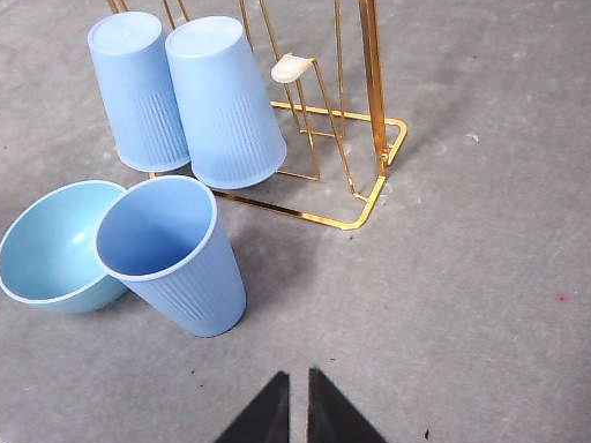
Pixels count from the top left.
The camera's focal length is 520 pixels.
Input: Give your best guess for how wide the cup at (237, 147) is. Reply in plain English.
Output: For the cup at (237, 147), the width is 6.6 cm.
